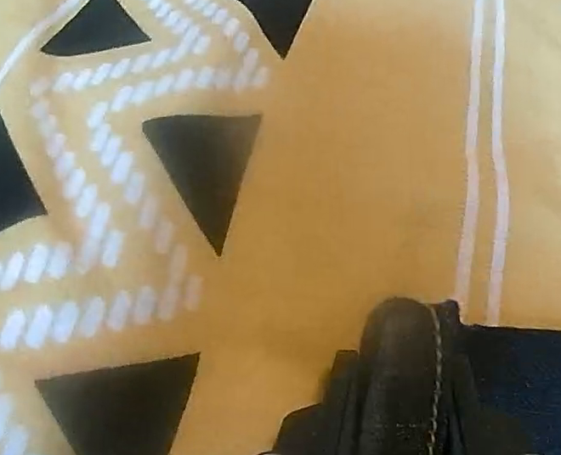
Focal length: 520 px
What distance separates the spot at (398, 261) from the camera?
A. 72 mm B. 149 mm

B

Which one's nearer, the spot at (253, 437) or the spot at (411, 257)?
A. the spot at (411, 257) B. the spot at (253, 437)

B

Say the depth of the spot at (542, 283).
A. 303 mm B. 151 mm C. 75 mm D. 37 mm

B

